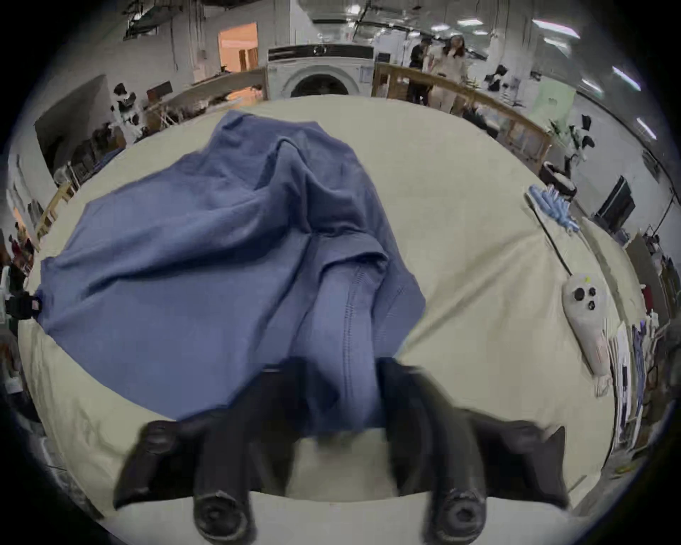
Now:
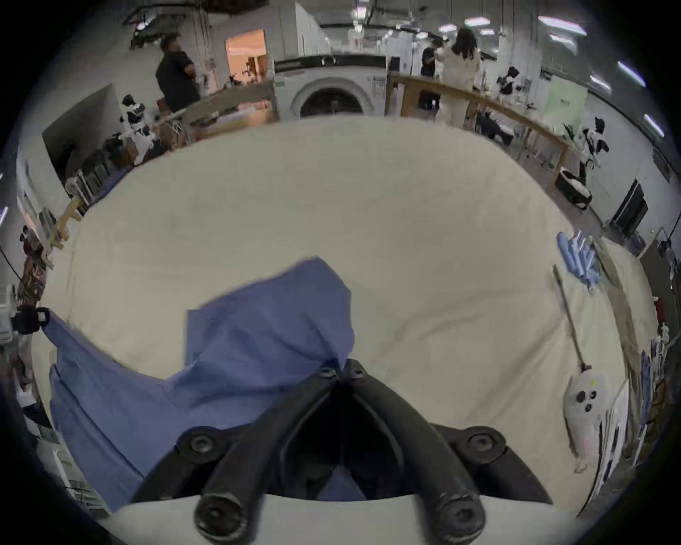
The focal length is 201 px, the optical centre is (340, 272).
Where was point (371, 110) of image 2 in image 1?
[359, 94]
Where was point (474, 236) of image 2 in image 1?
[444, 166]
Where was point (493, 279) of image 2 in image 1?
[463, 191]
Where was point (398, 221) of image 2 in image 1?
[375, 150]
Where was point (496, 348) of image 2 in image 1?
[474, 233]
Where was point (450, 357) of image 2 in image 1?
[429, 229]
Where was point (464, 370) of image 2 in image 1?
[445, 242]
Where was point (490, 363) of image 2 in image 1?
[471, 243]
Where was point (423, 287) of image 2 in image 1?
[398, 185]
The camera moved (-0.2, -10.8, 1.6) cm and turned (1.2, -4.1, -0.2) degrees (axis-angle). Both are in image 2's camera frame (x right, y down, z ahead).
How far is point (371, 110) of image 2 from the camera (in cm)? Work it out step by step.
In image 1: (359, 94)
Lens distortion: too large to triangulate
Estimated depth ~ 85.9 cm
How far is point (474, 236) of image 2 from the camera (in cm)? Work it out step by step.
In image 1: (444, 166)
Lens distortion: too large to triangulate
Estimated depth ~ 22.7 cm
